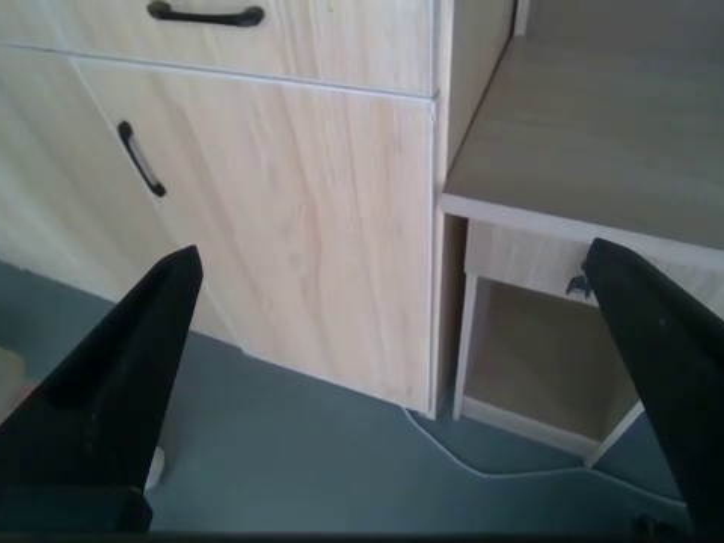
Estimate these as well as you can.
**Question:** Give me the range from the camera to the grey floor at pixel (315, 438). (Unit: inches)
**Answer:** I'd estimate 41.7 inches.

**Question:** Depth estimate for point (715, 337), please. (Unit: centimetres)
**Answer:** Around 9.2 centimetres.

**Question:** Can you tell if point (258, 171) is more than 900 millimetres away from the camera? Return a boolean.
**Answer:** False

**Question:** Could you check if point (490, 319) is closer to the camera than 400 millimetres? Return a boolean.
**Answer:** False

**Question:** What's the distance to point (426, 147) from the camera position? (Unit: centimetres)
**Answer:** Depth: 46.9 centimetres.

